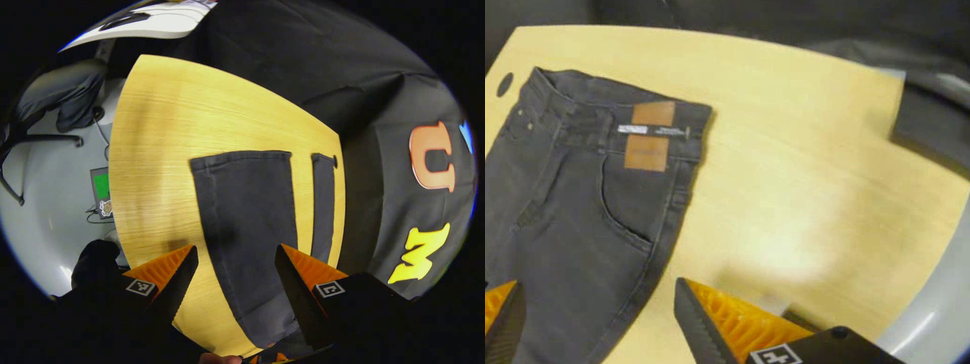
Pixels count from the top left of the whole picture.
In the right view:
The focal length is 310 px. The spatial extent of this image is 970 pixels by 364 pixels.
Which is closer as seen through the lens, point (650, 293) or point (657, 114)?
point (650, 293)

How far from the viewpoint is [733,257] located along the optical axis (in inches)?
8.41

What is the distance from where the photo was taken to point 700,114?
0.240 metres

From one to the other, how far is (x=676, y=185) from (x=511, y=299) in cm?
15.8

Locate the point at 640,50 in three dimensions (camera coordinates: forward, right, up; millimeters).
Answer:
(290, -83, 163)

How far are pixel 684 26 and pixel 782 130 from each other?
0.833 metres

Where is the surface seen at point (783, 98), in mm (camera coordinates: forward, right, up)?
(223, 47, 68)

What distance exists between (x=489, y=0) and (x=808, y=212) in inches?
26.28

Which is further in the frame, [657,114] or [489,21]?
[489,21]

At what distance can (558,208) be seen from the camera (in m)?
0.273

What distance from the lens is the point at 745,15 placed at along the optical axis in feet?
2.567

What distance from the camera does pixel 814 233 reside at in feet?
0.649

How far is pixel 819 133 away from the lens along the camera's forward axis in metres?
0.210

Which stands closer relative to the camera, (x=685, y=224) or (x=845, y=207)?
(x=845, y=207)

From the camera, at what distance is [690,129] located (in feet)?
0.794

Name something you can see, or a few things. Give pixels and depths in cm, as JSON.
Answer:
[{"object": "wooden table", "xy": [791, 192], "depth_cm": 21.1}]

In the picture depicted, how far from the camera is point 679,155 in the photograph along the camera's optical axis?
242 millimetres

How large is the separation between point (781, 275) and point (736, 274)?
0.106 feet
